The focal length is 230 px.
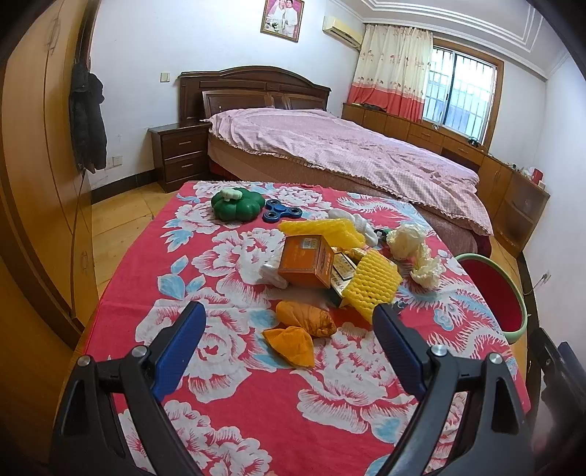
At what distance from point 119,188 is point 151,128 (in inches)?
22.98

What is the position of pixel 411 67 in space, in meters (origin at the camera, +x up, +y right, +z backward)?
(2.585, 1.792, -2.211)

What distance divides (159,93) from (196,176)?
0.85m

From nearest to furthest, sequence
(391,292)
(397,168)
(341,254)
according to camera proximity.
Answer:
(391,292)
(341,254)
(397,168)

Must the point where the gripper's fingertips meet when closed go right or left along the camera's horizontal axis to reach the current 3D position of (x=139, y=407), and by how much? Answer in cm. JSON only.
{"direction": "left", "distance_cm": 4.2}

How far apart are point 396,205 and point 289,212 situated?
284mm

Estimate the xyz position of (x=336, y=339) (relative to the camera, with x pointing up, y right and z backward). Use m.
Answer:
(-0.100, 0.047, -0.213)

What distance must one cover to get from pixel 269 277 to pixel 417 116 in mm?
3536

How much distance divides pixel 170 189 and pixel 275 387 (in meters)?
1.78

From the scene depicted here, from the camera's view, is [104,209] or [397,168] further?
[104,209]

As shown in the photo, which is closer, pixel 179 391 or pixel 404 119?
pixel 179 391

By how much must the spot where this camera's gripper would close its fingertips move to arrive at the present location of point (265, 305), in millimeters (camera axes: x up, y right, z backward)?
(-35, -28, -110)

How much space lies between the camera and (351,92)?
116.74 inches

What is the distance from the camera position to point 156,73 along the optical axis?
1201mm

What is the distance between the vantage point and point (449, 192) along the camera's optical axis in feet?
2.58

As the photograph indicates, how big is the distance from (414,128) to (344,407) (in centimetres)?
336.6

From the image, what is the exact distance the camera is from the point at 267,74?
6.239ft

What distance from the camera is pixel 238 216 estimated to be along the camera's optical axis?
0.36 m

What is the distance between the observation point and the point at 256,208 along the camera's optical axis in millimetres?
370

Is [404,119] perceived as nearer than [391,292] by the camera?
No

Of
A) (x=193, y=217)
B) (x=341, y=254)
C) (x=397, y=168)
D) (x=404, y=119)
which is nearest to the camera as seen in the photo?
(x=341, y=254)

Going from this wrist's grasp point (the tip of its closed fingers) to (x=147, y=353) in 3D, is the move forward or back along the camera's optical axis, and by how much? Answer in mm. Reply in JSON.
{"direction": "back", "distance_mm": 68}

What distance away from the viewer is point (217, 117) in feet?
5.17

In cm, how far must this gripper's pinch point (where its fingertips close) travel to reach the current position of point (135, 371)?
9.4

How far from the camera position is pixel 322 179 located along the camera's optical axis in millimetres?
1016

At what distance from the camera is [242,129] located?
1421 millimetres

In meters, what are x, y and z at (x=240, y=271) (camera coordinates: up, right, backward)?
(-0.036, -0.063, -0.276)
